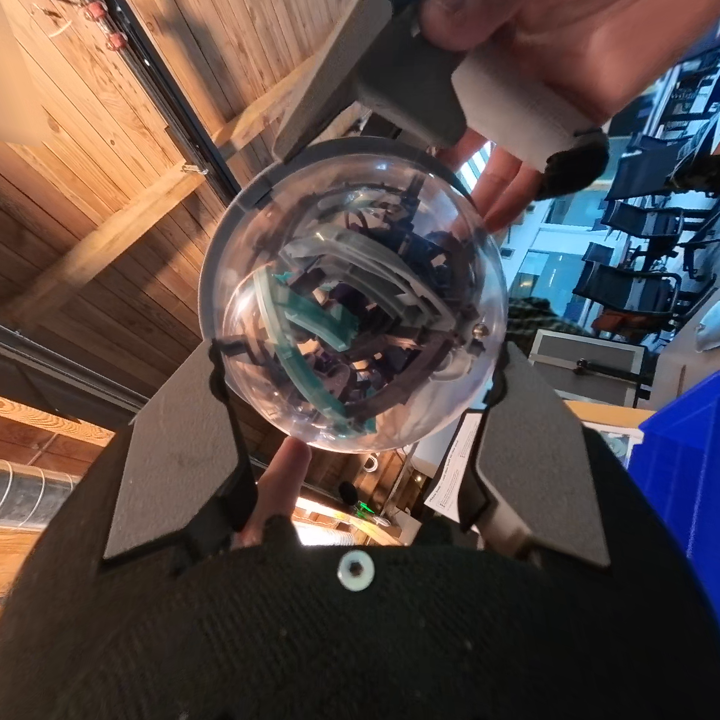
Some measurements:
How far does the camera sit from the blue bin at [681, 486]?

Its depth is about 44.8 cm.

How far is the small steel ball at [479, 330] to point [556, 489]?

They're about 6.8 cm apart.

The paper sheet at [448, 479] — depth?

Somewhere near 79.2 cm.

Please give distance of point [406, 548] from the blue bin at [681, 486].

~63.2 cm

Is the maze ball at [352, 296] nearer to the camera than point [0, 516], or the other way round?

Going with the maze ball at [352, 296].

